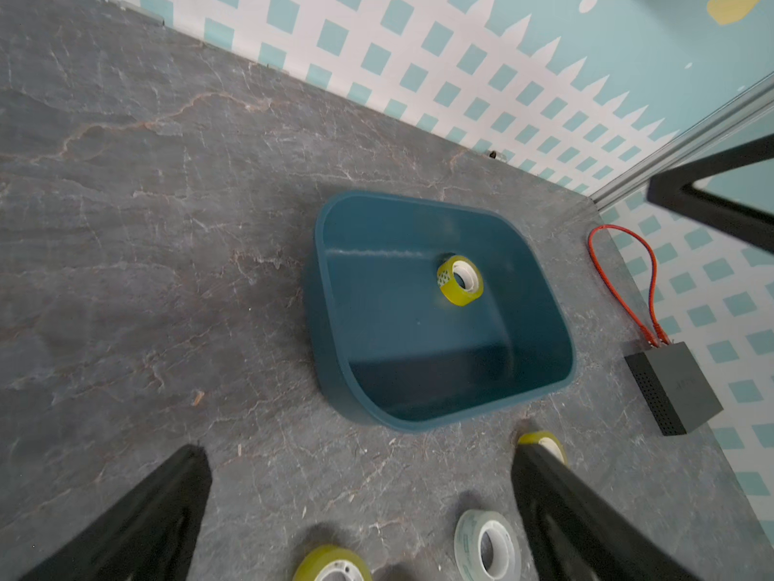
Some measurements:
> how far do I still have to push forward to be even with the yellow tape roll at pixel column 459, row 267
0.258 m
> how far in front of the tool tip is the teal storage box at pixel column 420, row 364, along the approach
0.164 m
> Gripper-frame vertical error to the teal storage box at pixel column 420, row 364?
Down: 0.103 m
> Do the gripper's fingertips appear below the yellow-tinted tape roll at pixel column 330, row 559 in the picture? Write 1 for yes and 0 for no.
0
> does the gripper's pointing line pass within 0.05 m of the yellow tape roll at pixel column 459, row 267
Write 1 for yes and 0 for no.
0
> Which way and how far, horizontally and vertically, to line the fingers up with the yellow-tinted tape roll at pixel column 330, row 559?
Left: 0.014 m, then down: 0.131 m
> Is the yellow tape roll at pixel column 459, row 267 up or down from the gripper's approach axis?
Down
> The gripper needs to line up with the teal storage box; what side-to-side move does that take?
Right: 0.059 m
